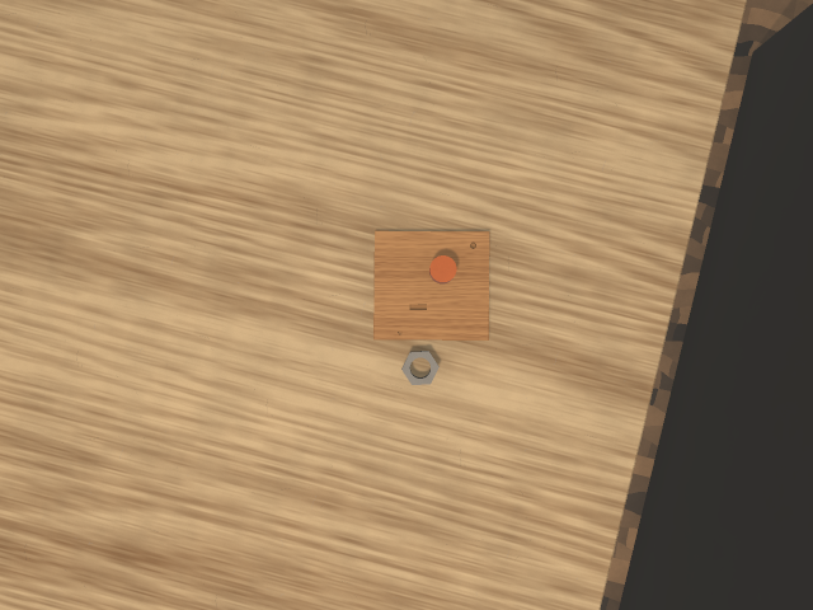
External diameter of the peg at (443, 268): 1.0 inches
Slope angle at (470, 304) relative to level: 0 degrees
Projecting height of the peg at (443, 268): 0.9 inches
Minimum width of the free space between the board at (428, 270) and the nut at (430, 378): 0.4 inches
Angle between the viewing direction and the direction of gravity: 2 degrees
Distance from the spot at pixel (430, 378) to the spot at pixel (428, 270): 4.2 inches
